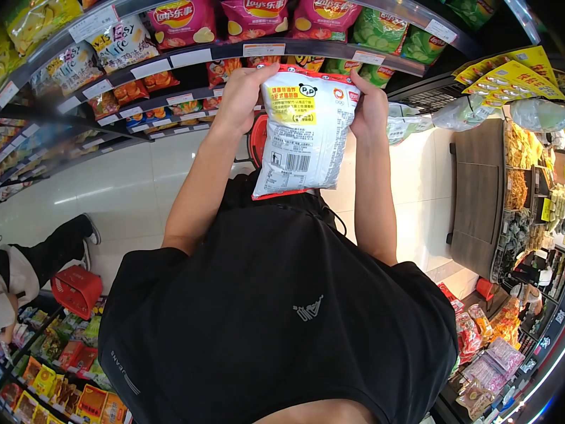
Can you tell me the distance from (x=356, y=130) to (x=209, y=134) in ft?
0.76

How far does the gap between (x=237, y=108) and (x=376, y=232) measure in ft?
1.02

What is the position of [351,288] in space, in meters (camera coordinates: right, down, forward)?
(0.074, 0.081, 0.213)

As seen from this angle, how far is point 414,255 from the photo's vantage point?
184.9 cm

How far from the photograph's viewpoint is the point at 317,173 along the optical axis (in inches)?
13.16

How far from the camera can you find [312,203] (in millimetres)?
507

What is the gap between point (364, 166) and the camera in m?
0.35

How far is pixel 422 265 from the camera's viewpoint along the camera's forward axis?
72.28 inches

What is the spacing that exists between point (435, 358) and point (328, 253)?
191mm

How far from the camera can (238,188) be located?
0.53 m

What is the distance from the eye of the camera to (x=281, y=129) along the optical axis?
0.957 ft

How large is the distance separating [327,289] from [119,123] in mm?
1115

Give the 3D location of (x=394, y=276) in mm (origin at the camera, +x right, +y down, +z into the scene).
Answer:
(146, 83, 245)

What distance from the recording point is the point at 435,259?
1.80 metres

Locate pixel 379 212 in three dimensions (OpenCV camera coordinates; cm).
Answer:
(17.6, 0.0, 36.6)

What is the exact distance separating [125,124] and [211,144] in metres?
0.89

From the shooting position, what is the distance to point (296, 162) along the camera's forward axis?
314 mm
